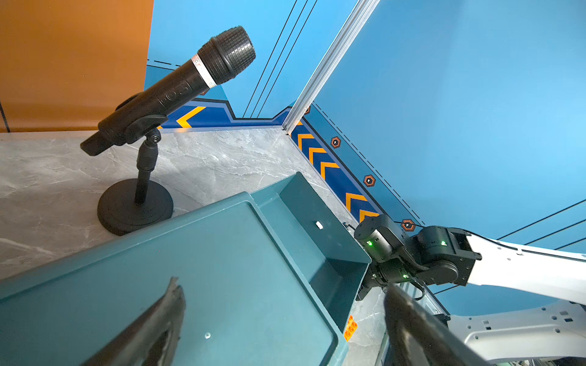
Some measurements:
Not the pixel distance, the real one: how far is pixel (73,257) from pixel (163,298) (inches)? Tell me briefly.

Straight-line distance, pixel (73,257) to pixel (163,298): 4.0 inches.

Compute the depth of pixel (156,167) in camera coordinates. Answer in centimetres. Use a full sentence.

Along the camera's viewing axis, pixel (156,167) is 46.0 centimetres out.

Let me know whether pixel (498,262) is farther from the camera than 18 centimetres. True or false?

True

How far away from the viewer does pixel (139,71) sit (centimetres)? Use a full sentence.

The distance between the lens and pixel (139,71) is 42.3 centimetres.

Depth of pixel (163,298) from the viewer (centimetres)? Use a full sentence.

In camera coordinates, pixel (163,298) has a depth of 8.1 centimetres.

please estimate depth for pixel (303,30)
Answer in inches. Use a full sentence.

The depth of pixel (303,30) is 24.1 inches.

